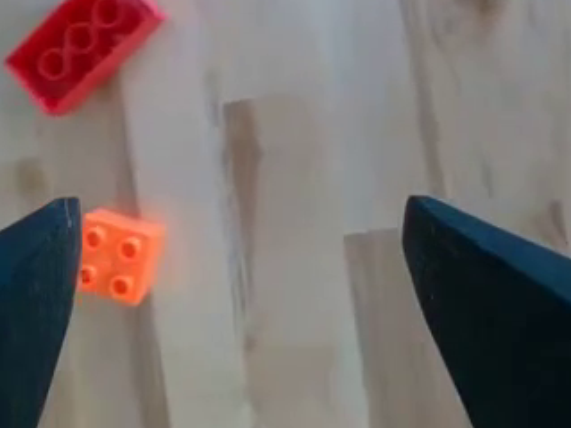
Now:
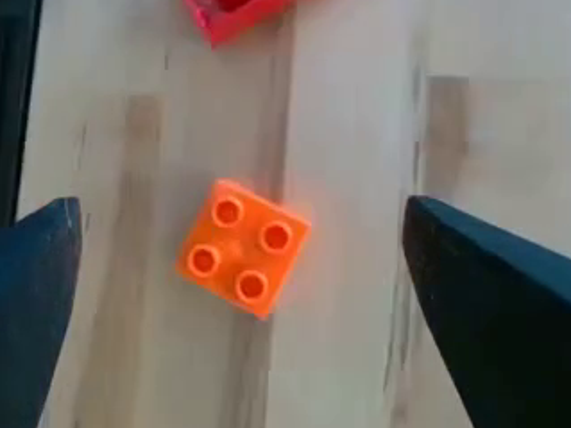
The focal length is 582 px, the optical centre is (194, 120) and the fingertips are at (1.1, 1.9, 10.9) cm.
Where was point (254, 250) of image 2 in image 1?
[117, 261]
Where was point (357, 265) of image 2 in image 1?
[199, 252]
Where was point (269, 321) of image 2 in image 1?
[147, 303]
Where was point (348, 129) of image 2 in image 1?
[174, 155]
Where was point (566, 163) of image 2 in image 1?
[328, 151]
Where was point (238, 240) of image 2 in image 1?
[105, 257]
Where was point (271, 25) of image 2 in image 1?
[103, 90]
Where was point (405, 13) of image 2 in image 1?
[197, 60]
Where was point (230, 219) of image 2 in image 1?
[96, 243]
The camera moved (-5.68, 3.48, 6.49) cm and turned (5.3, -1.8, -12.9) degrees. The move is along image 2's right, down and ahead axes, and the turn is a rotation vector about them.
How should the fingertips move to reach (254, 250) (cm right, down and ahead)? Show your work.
Match in image 1: (117, 261)
Lens distortion: small
With the camera's turn undone = (117, 261) rotated by (-5.3, 1.8, 12.9) degrees = (97, 299)
Disparity in x = 97 - 254 = -157 px
Pixels from centre = 97 - 194 = -97 px
Depth = (focal length × move right - pixels from centre × move ahead) / disparity = (582 × (-5.68) - (-97) × 6.49) / (-157) = (-3305.76 - (-629.53)) / (-157) = -2676.23 / (-157) = 17.0 cm
Right of the camera = (x - centre x) × depth / focal length = (254 - 194) × 17.0 / 582 = 1.8 cm
Down from the camera = (y - centre y) × depth / focal length = (250 - 120) × 17.0 / 582 = 3.8 cm
Offset = (right, down, depth) - fingertips = (1.8, 3.8, 17.0) - (1.1, 1.9, 10.9) = (0.7, 1.9, 6.1) cm
Is that point where the fingertips would close? no
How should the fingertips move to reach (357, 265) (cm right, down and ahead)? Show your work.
Match in image 1: (199, 252)
Lens distortion: small
With the camera's turn undone = (199, 252) rotated by (-5.3, 1.8, 12.9) degrees = (181, 309)
Disparity in x = 181 - 357 = -176 px
Pixels from centre = 181 - 194 = -13 px
Depth = (focal length × move right - pixels from centre × move ahead) / disparity = (582 × (-5.68) - (-13) × 6.49) / (-176) = (-3305.76 - (-84.37)) / (-176) = -3221.39 / (-176) = 18.3 cm
Right of the camera = (x - centre x) × depth / focal length = (357 - 194) × 18.3 / 582 = 5.1 cm
Down from the camera = (y - centre y) × depth / focal length = (265 - 120) × 18.3 / 582 = 4.6 cm
Offset = (right, down, depth) - fingertips = (5.1, 4.6, 18.3) - (1.1, 1.9, 10.9) = (4.0, 2.7, 7.4) cm
Is that point where the fingertips would close? no
